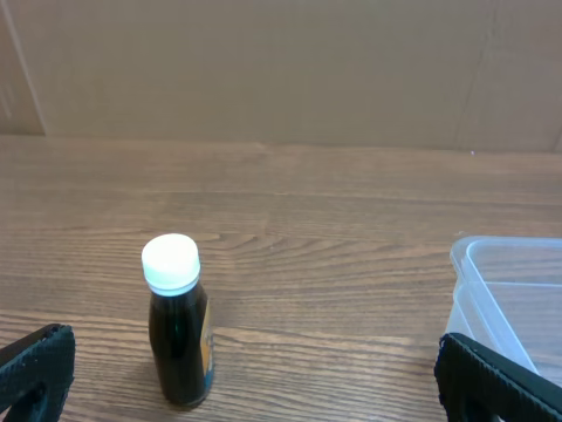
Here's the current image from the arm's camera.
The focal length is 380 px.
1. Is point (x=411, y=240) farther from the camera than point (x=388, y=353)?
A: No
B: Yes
B
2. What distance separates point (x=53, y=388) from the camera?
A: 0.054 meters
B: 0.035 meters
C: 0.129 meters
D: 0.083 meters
D
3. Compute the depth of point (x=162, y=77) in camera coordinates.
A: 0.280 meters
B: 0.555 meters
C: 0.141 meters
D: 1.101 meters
B
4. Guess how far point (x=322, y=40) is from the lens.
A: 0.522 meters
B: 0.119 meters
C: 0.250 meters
A
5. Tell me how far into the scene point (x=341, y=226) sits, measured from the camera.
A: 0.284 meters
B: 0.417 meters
B
